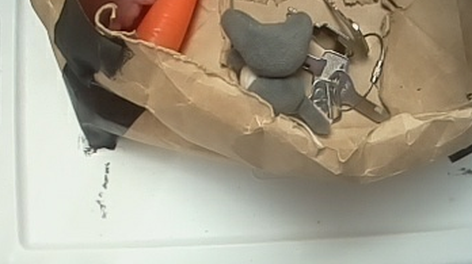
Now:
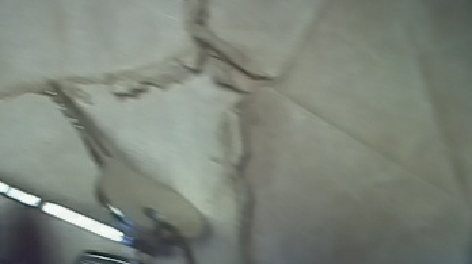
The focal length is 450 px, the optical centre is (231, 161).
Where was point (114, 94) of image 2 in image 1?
[344, 3]
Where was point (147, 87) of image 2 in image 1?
[356, 3]
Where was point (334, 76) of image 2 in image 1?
[426, 13]
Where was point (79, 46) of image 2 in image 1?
out of view
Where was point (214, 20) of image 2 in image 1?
out of view
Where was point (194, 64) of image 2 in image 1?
out of view
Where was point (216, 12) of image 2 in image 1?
out of view
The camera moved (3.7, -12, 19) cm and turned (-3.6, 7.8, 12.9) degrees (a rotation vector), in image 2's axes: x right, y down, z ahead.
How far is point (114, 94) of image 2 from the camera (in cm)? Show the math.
Same point in image 1: (344, 3)
Lens distortion: small
Corrected for the turn = (344, 3) rotated by (3.6, -7.8, -12.9) degrees = (242, -41)
Parallax in y = -41 − 94 = -135 px
Pixels from centre = -41 − 161 = -202 px
Depth = (focal length × move down − pixels from centre × move ahead) ÷ parallax = (450 × (-12) − (-202) × 19) ÷ (-135) = (-5400 − (-3838)) ÷ (-135) = -1562 ÷ (-135) = 11.6 cm
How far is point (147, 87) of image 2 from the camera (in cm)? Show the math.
Same point in image 1: (356, 3)
Lens distortion: small
Corrected for the turn = (356, 3) rotated by (3.6, -7.8, -12.9) degrees = (254, -43)
Parallax in y = -43 − 87 = -130 px
Pixels from centre = -43 − 161 = -204 px
Depth = (focal length × move down − pixels from centre × move ahead) ÷ parallax = (450 × (-12) − (-204) × 19) ÷ (-130) = (-5400 − (-3876)) ÷ (-130) = -1524 ÷ (-130) = 11.7 cm
